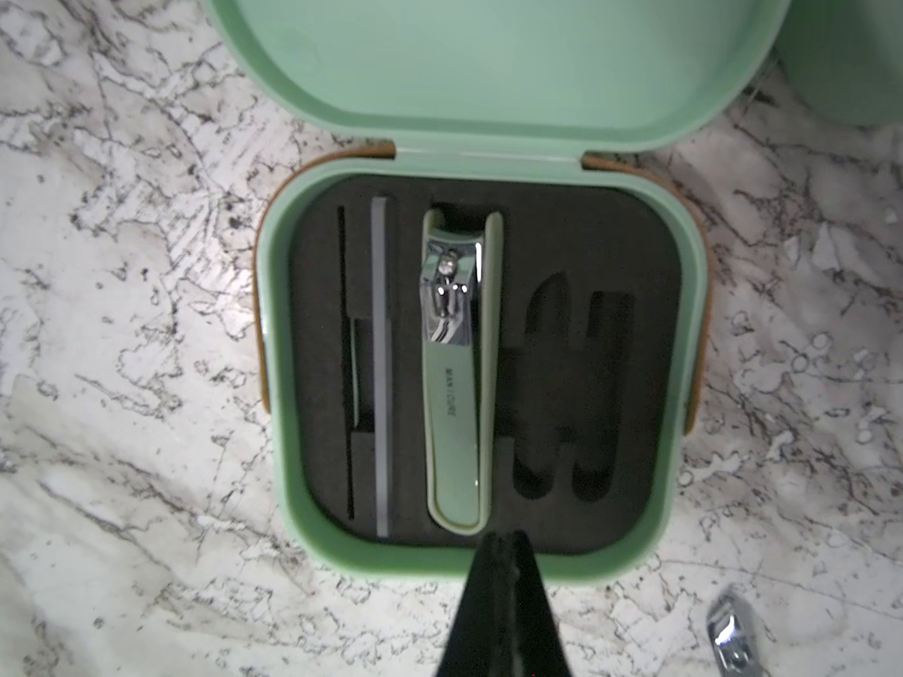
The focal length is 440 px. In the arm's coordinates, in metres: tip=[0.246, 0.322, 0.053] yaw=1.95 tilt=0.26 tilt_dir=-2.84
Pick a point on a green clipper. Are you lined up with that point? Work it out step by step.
Green clipper: at (458, 369)
Going straight down, the gripper lands at: (506, 480)
Gap right in the image ≈ -0.013 m
Gap up in the image ≈ 0.032 m
Image right, in the arm's axes = (cos(yaw), sin(yaw)) = (cos(1.95), sin(1.95)) = (-0.370, 0.929)
Image up, in the arm's axes = (-sin(yaw), cos(yaw)) = (-0.929, -0.370)
Move = gap right × image right + gap up × image up = -0.013 × (-0.370, 0.929) + 0.032 × (-0.929, -0.370) = (-0.025, -0.024) m
Target = tip + move = (0.246, 0.322) + (-0.025, -0.024) = (0.221, 0.298) m
Length of the move = √((-0.025)² + (-0.024)²) = 0.035 m
Lined up (within 0.02 m)? 0.035 ≥ 0.02, so no
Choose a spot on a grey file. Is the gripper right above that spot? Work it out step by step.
Grey file: at (379, 369)
Going straight down, the gripper lands at: (506, 480)
Gap right in the image ≈ -0.035 m
Gap up in the image ≈ 0.032 m
Image right, in the arm's axes = (cos(yaw), sin(yaw)) = (cos(1.95), sin(1.95)) = (-0.370, 0.929)
Image up, in the arm's axes = (-sin(yaw), cos(yaw)) = (-0.929, -0.370)
Move = gap right × image right + gap up × image up = -0.035 × (-0.370, 0.929) + 0.032 × (-0.929, -0.370) = (-0.017, -0.044) m
Target = tip + move = (0.246, 0.322) + (-0.017, -0.044) = (0.229, 0.278) m
Length of the move = √((-0.017)² + (-0.044)²) = 0.047 m
Lined up (within 0.02 m)? 0.047 ≥ 0.02, so no
